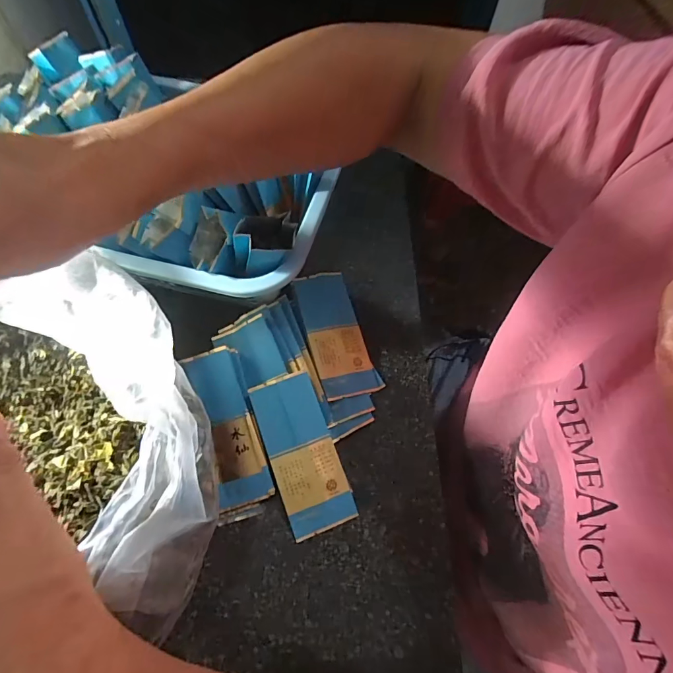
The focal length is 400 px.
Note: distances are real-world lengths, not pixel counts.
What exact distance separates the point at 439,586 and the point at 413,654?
0.048 metres

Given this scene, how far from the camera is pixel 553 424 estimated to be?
26.6cm

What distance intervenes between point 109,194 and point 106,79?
34.6 cm

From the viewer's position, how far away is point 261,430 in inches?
13.58

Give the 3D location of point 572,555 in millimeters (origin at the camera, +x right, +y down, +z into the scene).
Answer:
(140, 130, 237)

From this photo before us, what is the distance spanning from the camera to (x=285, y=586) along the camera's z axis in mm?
306

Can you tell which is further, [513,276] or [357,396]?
[513,276]

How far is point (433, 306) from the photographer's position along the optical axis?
57.6 centimetres

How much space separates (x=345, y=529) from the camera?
1.073 feet

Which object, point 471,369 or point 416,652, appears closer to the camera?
point 416,652

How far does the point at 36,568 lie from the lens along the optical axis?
0.570 feet

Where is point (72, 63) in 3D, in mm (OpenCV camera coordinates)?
(-283, -293, 428)

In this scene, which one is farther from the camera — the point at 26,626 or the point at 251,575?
the point at 251,575

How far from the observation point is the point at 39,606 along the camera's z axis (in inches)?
6.66

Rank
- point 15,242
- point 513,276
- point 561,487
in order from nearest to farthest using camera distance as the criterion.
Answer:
point 15,242
point 561,487
point 513,276

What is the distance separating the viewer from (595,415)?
0.249m

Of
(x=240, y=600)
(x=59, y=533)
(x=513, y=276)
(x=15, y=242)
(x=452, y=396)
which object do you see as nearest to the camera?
(x=15, y=242)

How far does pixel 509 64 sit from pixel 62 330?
1.083 ft

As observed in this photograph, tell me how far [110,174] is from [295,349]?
22.2cm

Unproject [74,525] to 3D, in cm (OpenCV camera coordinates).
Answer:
(-14.0, 10.1, 21.3)

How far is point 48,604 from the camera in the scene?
0.172 m

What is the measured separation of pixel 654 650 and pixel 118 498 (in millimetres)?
284

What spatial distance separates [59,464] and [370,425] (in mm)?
235
